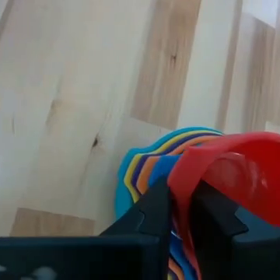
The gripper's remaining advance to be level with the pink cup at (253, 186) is 1 centimeter.
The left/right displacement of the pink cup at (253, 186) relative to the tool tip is 4 centimeters to the right.
